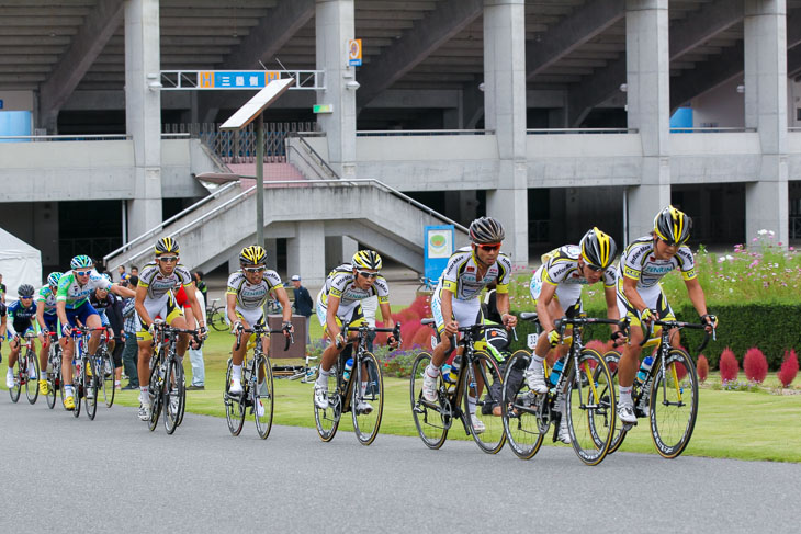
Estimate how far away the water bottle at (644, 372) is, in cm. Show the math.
Edge pixels: (650, 355), (638, 383)
Real size ≈ 24.0 cm
Apparent size = sqrt((650 - 638)^2 + (383 - 355)^2) = 30 px
Focal length ≈ 1290 px
Depth = focal length * real size / apparent size = 1290 * 24.0 / 30 = 1032.0 cm
